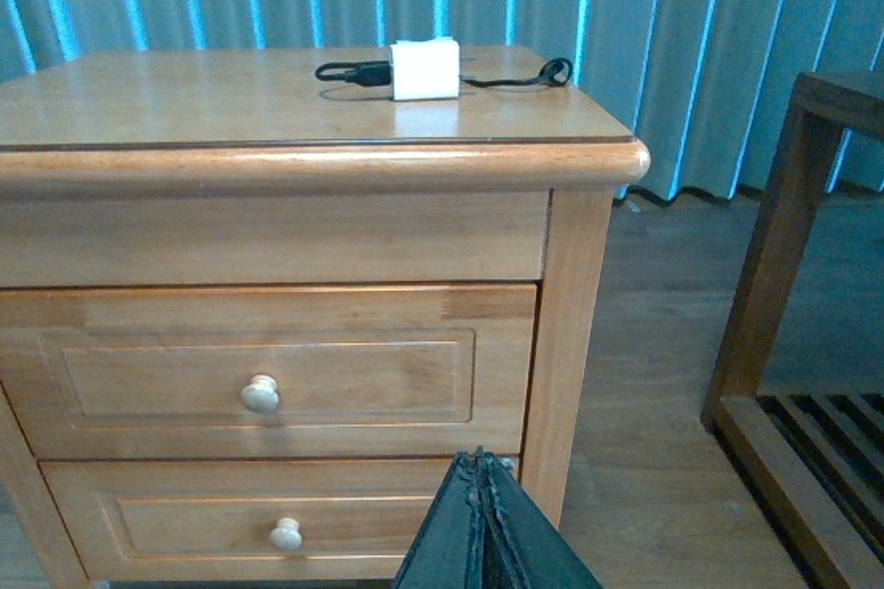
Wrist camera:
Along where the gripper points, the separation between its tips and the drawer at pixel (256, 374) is 0.291m.
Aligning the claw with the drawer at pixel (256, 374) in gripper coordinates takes 0.115m to the left and 0.182m down.
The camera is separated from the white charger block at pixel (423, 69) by 0.439m.
